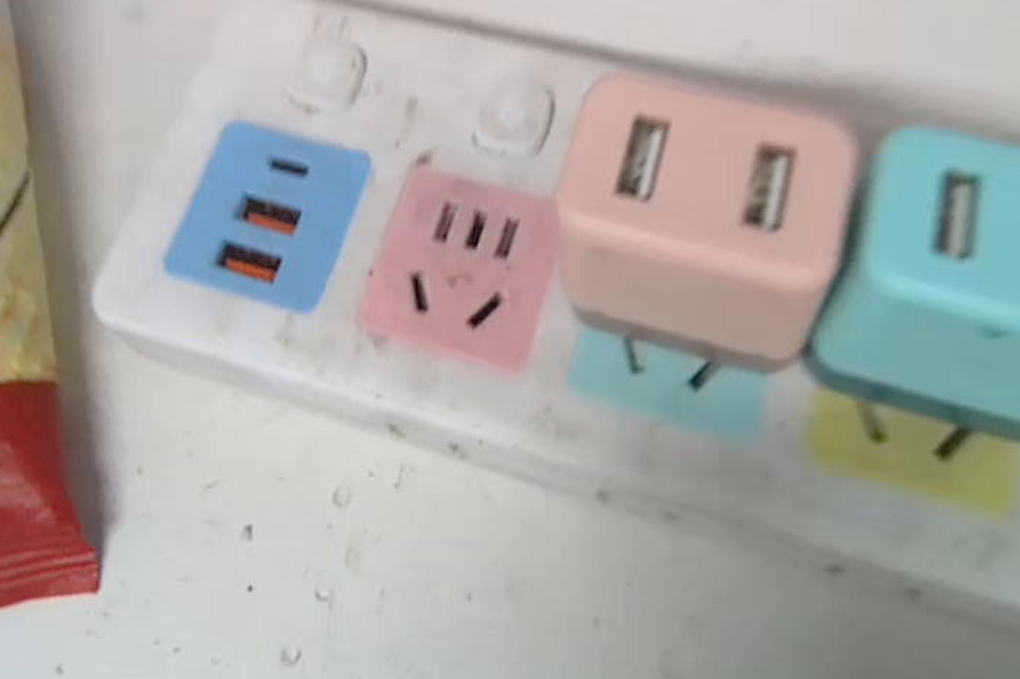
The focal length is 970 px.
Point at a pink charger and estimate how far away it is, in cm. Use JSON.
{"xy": [709, 225], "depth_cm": 13.5}
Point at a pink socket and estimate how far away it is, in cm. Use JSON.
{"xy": [459, 268], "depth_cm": 18.6}
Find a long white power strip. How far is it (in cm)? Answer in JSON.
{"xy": [250, 338], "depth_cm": 18.5}
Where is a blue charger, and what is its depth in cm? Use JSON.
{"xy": [1000, 283], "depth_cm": 12.8}
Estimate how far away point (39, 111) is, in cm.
24.9
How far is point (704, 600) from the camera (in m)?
0.186
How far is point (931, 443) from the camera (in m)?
0.165
